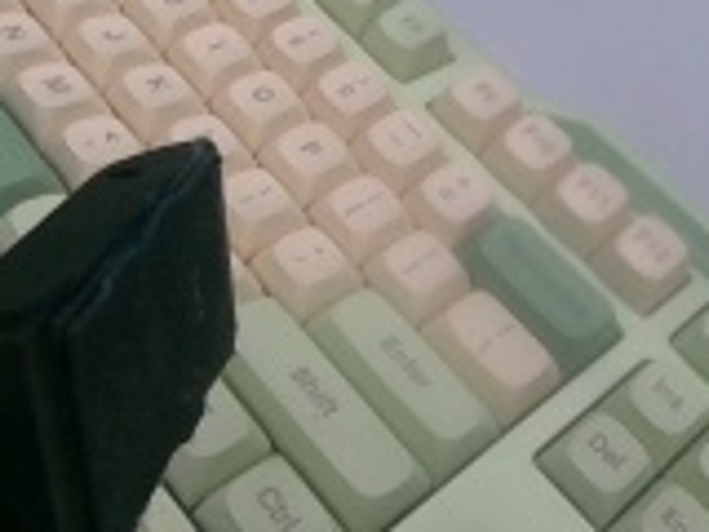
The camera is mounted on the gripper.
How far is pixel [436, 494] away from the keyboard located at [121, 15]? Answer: 14.0 cm
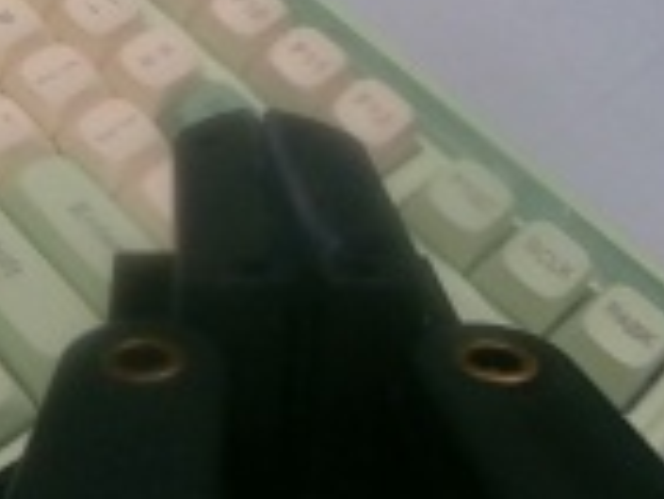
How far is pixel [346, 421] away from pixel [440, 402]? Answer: 1.1 cm
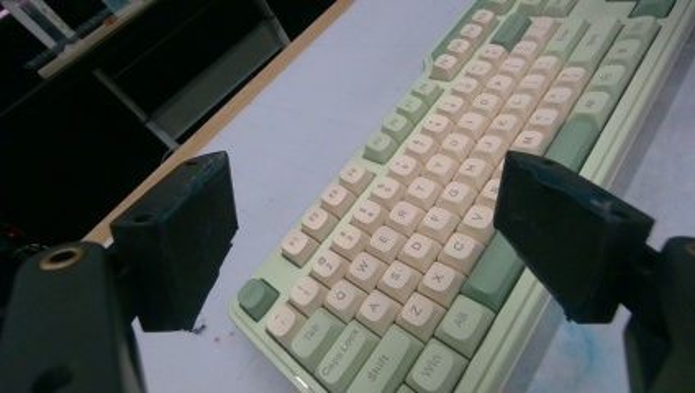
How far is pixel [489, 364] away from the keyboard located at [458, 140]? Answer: 12.6 cm
